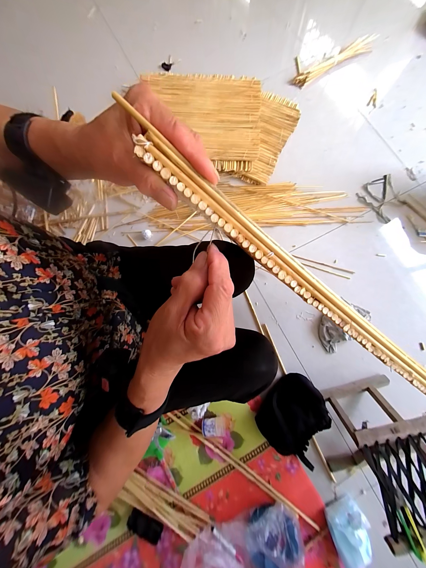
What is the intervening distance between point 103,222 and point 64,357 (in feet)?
2.431

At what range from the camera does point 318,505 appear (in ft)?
2.214

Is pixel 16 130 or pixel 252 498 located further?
pixel 252 498

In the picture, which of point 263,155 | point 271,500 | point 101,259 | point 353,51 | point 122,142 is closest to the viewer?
point 122,142

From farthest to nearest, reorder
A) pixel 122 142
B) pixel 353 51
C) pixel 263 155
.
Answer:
pixel 353 51 → pixel 263 155 → pixel 122 142

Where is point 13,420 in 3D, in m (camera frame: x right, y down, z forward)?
(-0.183, 0.126, 0.188)

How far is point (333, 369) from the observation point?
0.712 m

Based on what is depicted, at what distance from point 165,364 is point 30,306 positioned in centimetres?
14.8

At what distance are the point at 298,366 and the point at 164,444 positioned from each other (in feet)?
1.799

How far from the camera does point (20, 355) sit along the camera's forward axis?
20.1 centimetres

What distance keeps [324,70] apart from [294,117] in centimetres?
29.8

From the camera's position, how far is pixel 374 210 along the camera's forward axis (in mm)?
820

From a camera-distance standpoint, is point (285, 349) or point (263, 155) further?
point (263, 155)

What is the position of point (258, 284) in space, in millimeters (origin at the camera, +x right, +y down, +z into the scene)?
(180, 3, 802)

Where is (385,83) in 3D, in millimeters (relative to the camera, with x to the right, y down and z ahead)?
(777, -905, 921)

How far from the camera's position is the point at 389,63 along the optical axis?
0.932 meters

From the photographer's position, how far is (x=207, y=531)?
2.237 ft

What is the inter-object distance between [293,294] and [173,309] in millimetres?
712

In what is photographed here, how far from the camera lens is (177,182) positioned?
162 millimetres

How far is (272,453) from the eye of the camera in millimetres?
690

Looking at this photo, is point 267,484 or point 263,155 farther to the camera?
point 263,155

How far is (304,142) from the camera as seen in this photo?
0.876 meters

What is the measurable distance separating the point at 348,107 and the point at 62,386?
1.370 m
